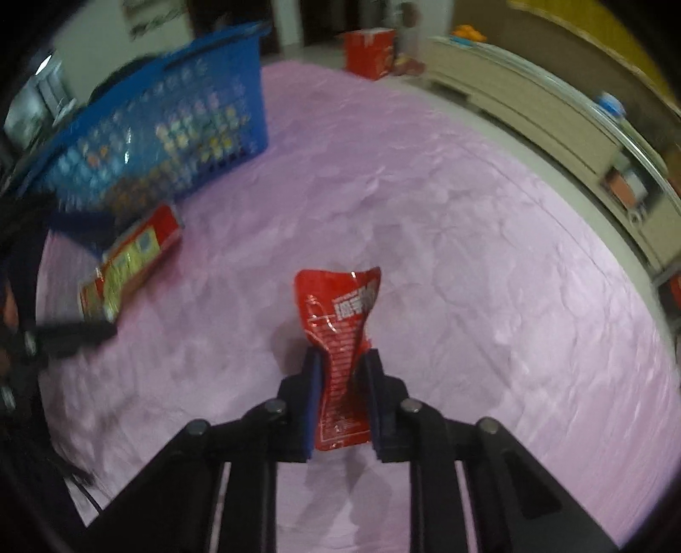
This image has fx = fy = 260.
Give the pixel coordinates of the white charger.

White charger not found

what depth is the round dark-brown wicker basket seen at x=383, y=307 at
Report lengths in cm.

Not in frame

